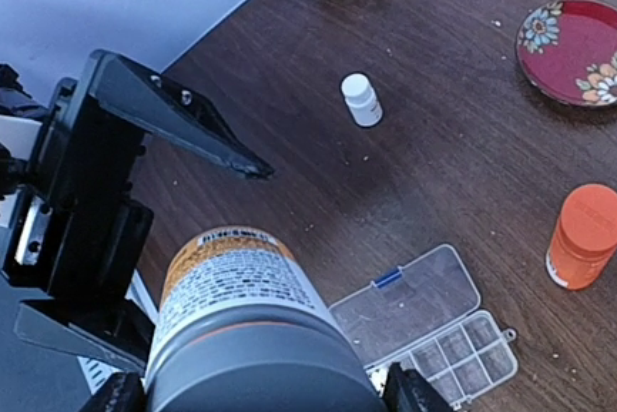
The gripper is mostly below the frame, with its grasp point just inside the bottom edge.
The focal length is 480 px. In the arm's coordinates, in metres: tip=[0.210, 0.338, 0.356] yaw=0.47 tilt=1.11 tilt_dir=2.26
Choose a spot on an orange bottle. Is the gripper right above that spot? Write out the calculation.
Orange bottle: at (590, 228)
Going straight down, the gripper lands at: (265, 397)
Gap right in the image ≈ 0.146 m
Gap up in the image ≈ 0.104 m
Image right, in the arm's axes = (cos(yaw), sin(yaw)) = (cos(0.47), sin(0.47)) = (0.892, 0.453)
Image up, in the arm's axes = (-sin(yaw), cos(yaw)) = (-0.453, 0.892)
Move = gap right · image right + gap up · image up = 0.146 · (0.892, 0.453) + 0.104 · (-0.453, 0.892) = (0.083, 0.159) m
New position = tip + move = (0.210, 0.338) + (0.083, 0.159) = (0.293, 0.497) m
Length of the move = √(0.083² + 0.159²) = 0.179 m
Lined up (within 0.02 m)? 0.179 ≥ 0.02, so no
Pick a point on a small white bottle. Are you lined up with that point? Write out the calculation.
Small white bottle: at (359, 96)
Going straight down, the gripper lands at: (265, 397)
Gap right in the image ≈ -0.011 m, ignoring height (the point only appears right of the landing spot because of the viewpoint)
Gap up in the image ≈ 0.323 m
Image right, in the arm's axes = (cos(yaw), sin(yaw)) = (cos(0.47), sin(0.47)) = (0.892, 0.453)
Image up, in the arm's axes = (-sin(yaw), cos(yaw)) = (-0.453, 0.892)
Move = gap right · image right + gap up · image up = -0.011 · (0.892, 0.453) + 0.323 · (-0.453, 0.892) = (-0.156, 0.283) m
New position = tip + move = (0.210, 0.338) + (-0.156, 0.283) = (0.054, 0.621) m
Length of the move = √((-0.156)² + 0.283²) = 0.323 m
Lined up (within 0.02 m)? 0.323 ≥ 0.02, so no
